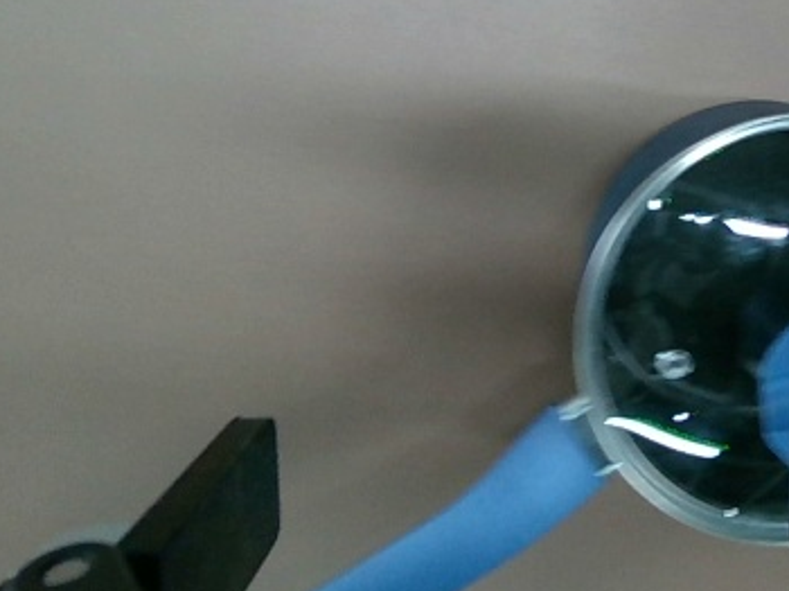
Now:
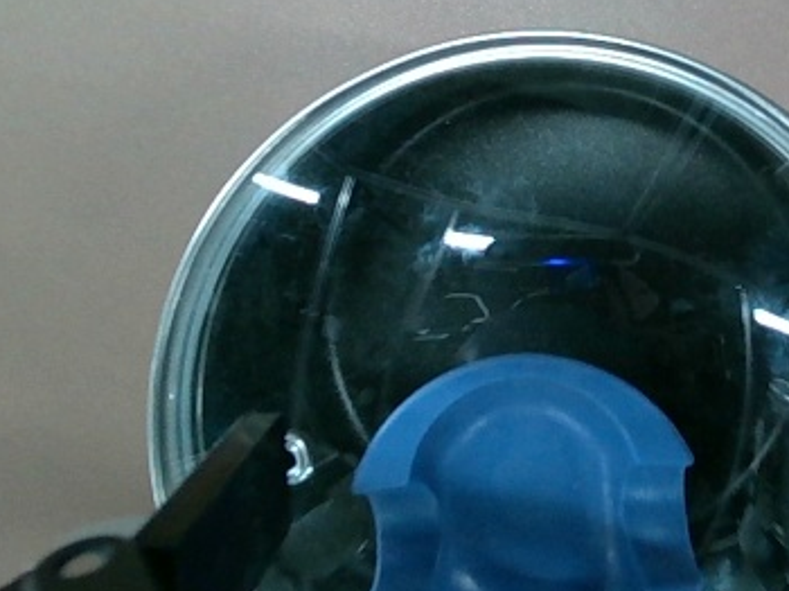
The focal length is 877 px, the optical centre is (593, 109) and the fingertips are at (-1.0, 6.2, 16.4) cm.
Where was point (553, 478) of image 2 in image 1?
out of view
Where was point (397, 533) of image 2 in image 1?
[780, 393]
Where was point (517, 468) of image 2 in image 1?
out of view
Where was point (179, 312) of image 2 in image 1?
[599, 280]
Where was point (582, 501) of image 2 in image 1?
out of view
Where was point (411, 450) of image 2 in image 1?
[787, 353]
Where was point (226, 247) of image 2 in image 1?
[625, 240]
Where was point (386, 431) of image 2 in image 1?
[776, 344]
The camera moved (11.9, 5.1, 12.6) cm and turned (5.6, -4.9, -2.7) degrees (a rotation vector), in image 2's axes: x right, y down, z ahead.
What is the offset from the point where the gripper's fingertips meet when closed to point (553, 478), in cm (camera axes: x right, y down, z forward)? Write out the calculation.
Same point in image 1: out of view, so can't triangulate
Estimated depth ≈ 15.3 cm
Right of the camera = (x - centre x) · depth / focal length = (553 - 593) · 15.3 / 877 = -0.7 cm
Down from the camera = (y - centre y) · depth / focal length = (478 - 109) · 15.3 / 877 = 6.4 cm
Offset = (right, down, depth) - fingertips = (-0.7, 6.4, 15.3) - (-1.0, 6.2, 16.4) = (0.3, 0.2, -1.1) cm
Is that point where the fingertips would close? yes
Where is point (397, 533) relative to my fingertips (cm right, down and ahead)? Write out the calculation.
Same point in image 1: (780, 393)
Lens distortion: small
Without the rotation = (780, 393) rotated by (-5.6, 4.9, 2.7) degrees = (852, 510)
Parallax in x = 852 - 397 = 455 px
Pixels from centre = 852 - 593 = 259 px
Depth = (focal length · move right - pixels from centre · move ahead) / parallax = (877 · 11.9 - 259 · 12.6) / 455 = (10436.3 - 3263.4) / 455 = 7172.9 / 455 = 15.8 cm
Right of the camera = (x - centre x) · depth / focal length = (397 - 593) · 15.8 / 877 = -3.5 cm
Down from the camera = (y - centre y) · depth / focal length = (533 - 109) · 15.8 / 877 = 7.6 cm
Offset = (right, down, depth) - fingertips = (-3.5, 7.6, 15.8) - (-1.0, 6.2, 16.4) = (-2.5, 1.4, -0.6) cm
Is that point where the fingertips would close? maybe
